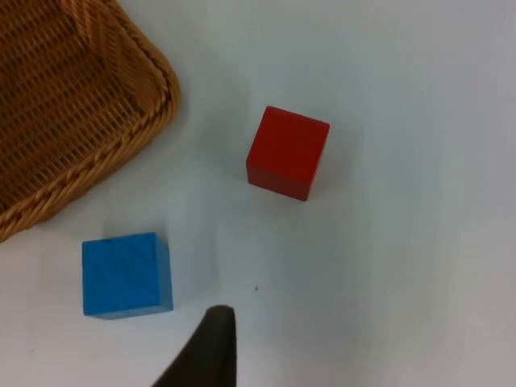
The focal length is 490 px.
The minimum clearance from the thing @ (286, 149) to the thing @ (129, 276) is 7.9 cm.
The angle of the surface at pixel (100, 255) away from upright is 89°.
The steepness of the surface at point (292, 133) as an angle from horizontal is 0°.
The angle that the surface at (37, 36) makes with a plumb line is 88°.
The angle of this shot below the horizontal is 71°.
